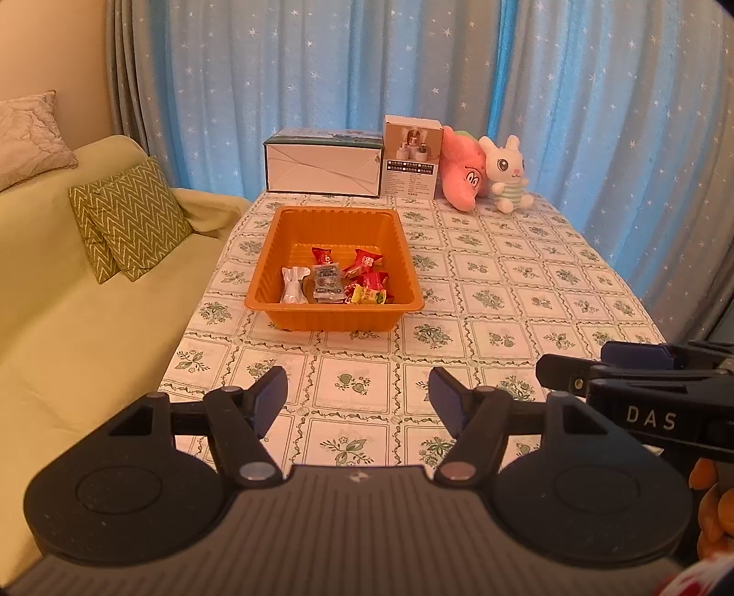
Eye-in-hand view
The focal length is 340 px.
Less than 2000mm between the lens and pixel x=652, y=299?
Yep.

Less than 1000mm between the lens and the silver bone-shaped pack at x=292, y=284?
Yep.

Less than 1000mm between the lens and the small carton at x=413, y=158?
Yep.

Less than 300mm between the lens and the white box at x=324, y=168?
Nope.

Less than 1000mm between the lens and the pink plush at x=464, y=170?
Yep.

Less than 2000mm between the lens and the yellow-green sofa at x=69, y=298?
Yep.

